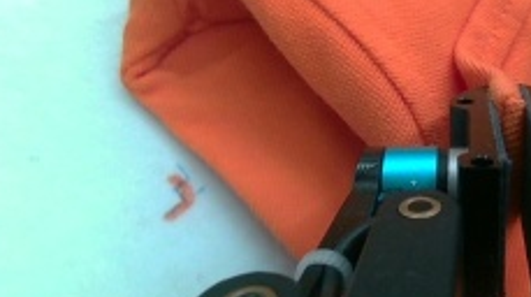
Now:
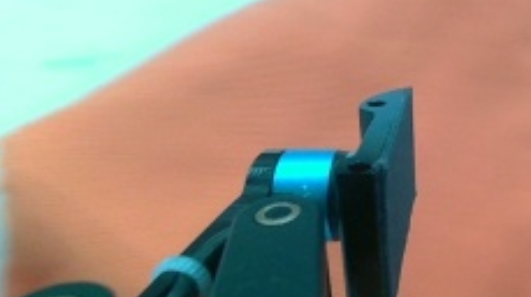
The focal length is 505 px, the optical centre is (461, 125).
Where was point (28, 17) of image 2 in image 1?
out of view
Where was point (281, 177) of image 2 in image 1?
on the gripper
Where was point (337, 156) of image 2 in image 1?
on the gripper
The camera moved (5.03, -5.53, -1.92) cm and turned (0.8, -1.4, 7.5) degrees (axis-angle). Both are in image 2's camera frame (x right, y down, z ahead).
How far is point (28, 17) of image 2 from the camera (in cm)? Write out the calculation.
Same point in image 1: out of view, so can't triangulate
Depth by eye ≈ 22.0 cm
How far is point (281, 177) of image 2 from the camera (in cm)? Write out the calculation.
Same point in image 1: it moves with the camera, so can't triangulate
Depth by eye ≈ 8.1 cm
